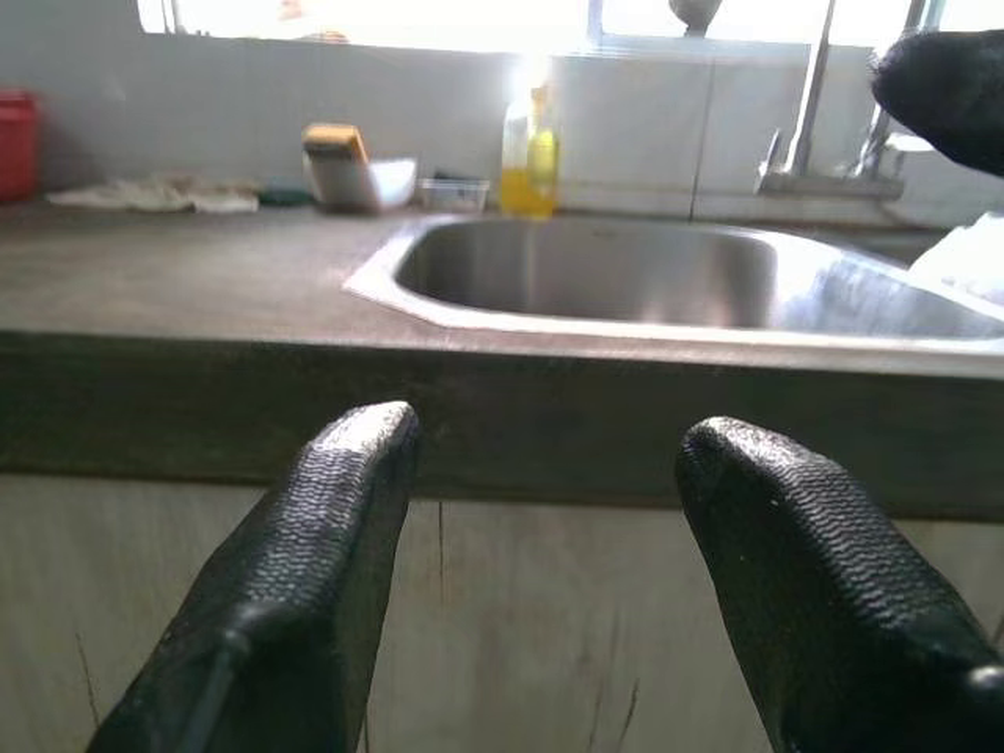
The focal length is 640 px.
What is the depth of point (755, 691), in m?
0.077
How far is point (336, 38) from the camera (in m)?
0.763
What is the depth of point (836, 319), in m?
0.634
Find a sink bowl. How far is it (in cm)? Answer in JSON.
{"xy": [584, 275], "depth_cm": 78.5}
